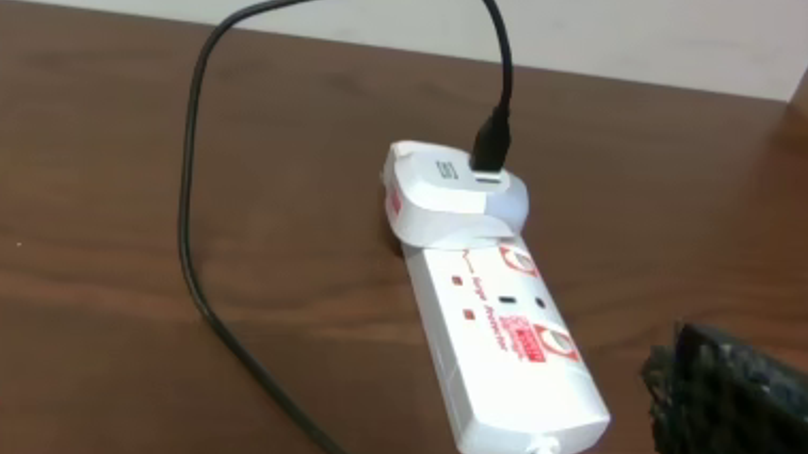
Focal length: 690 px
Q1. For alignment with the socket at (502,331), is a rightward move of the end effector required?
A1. yes

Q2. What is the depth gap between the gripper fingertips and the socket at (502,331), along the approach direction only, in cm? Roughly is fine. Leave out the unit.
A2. 17

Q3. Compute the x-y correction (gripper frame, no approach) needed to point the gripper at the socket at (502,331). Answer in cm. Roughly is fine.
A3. right by 9 and down by 13

